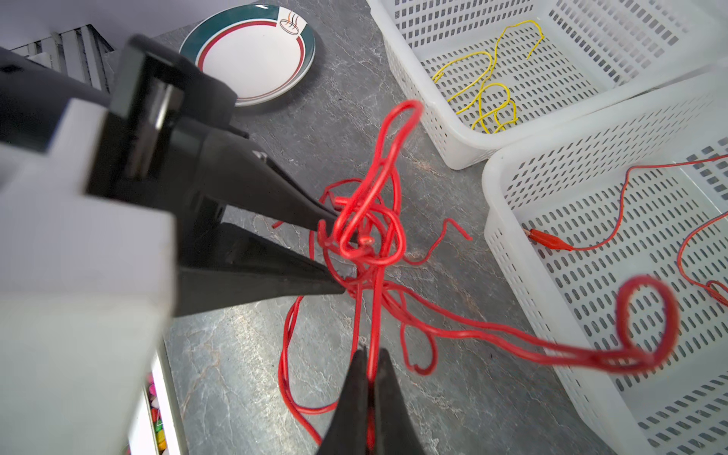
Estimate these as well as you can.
The point at (537,71) lies at roughly 38.4 centimetres from the camera.
Depth-wise, of the point at (564,253) and the point at (368,240), the nearer is the point at (368,240).
From the camera's viewpoint, the closer of the point at (557,166) and the point at (174,80) is the point at (174,80).
The depth of the point at (628,247) is 28.6 centimetres.
From the lens, the point at (430,63) is about 39.2 centimetres away.
